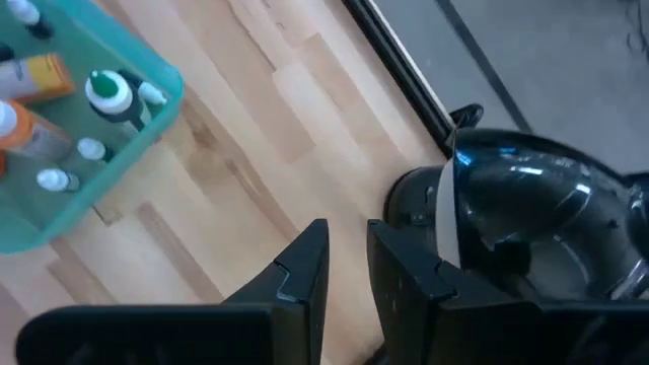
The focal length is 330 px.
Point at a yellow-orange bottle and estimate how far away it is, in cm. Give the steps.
Pixel: (32, 138)
Edge pixels: (27, 155), (38, 116)
Apparent size = √((38 − 27)² + (155 − 116)²) = 41 px
Actual size ≈ 3.3 cm
Distance = focal length × actual size ÷ apparent size = 330 × 3.3 ÷ 41 = 26.6 cm
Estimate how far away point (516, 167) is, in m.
0.171
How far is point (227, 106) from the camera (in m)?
0.356
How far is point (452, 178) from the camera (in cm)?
17.6
